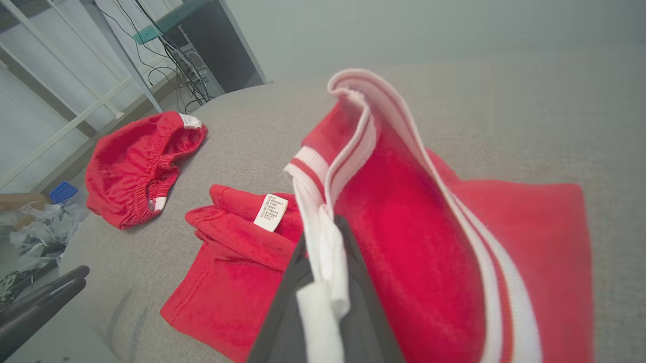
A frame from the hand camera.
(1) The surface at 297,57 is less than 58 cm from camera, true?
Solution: No
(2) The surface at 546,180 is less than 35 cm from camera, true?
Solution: Yes
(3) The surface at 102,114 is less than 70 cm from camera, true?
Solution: No
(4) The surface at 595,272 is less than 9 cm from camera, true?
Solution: No
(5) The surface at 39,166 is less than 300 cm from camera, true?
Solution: Yes
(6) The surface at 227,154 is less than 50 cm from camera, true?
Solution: Yes
